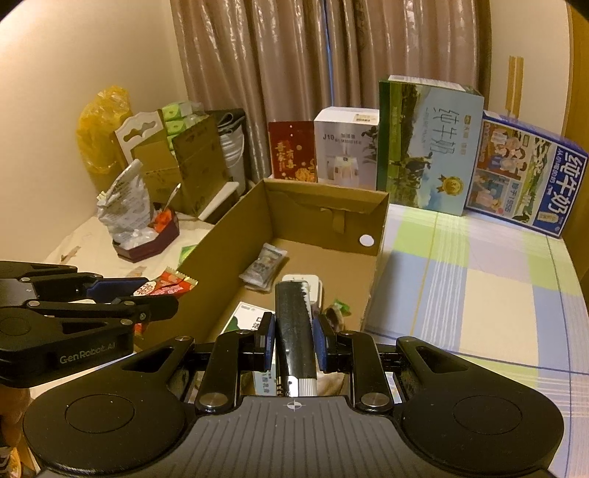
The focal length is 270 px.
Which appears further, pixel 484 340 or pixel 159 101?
pixel 159 101

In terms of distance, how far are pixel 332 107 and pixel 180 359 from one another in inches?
25.29

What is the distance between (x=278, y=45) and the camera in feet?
3.88

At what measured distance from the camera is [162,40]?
129.6 cm

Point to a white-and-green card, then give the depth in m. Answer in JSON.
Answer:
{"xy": [245, 320], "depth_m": 0.359}

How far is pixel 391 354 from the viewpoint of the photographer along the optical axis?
0.08m

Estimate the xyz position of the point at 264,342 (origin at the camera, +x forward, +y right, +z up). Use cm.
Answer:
(10.0, -1.1, -3.3)

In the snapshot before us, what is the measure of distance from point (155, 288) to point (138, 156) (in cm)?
114.4

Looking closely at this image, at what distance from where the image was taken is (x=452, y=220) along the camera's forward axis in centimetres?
52.1

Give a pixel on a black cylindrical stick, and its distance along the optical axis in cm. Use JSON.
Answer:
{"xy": [293, 324], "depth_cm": 14.0}

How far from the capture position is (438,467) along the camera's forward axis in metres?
0.03

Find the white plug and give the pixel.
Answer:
(306,281)

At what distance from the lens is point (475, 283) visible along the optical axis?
395 mm

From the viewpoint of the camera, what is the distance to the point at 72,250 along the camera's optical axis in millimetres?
1097

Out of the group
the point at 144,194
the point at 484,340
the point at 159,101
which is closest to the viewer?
the point at 484,340

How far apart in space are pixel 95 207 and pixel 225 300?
1.49 m

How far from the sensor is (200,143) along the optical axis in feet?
3.85

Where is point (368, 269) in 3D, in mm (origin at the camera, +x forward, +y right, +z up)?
(446, 122, -26)

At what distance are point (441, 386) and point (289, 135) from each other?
0.60 m

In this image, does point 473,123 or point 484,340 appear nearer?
point 484,340
